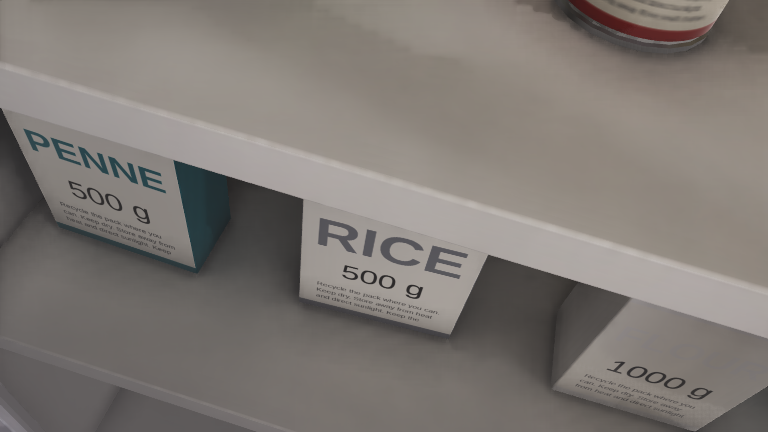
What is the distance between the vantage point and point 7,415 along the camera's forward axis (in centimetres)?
50.8
